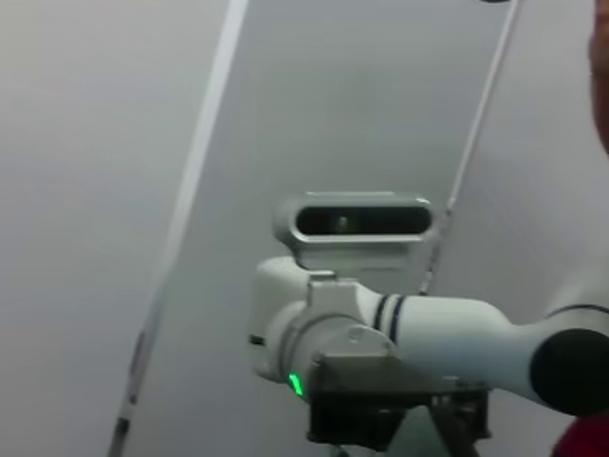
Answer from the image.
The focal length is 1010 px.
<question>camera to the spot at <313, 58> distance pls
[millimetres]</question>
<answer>1554 millimetres</answer>
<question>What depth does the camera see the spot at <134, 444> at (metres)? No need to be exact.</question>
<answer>1.59 metres</answer>
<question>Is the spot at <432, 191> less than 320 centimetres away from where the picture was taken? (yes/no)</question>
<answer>yes</answer>
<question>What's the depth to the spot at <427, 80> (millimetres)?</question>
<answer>1552 millimetres</answer>
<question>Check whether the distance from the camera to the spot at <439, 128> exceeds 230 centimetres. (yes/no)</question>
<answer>no</answer>
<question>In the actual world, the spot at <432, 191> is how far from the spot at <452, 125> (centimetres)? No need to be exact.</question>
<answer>10 centimetres</answer>
